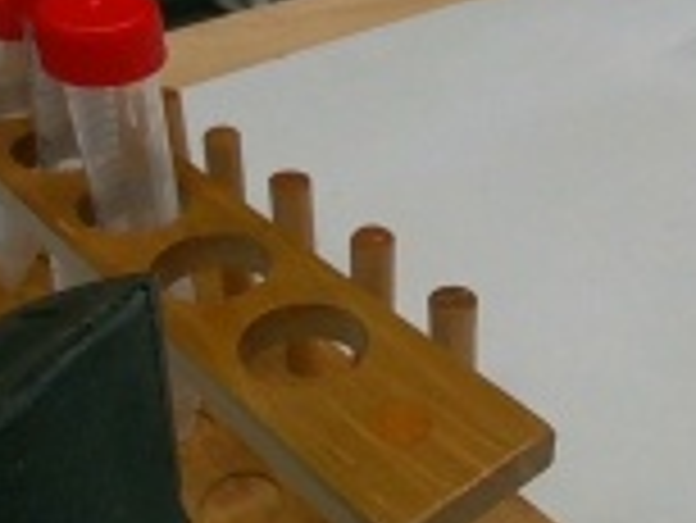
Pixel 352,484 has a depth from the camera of 15.4 cm.
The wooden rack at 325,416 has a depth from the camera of 16.6 cm.
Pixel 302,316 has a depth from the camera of 19.1 cm.
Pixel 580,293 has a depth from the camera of 32.3 cm.
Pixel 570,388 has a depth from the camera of 28.7 cm.
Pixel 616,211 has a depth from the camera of 36.0 cm.
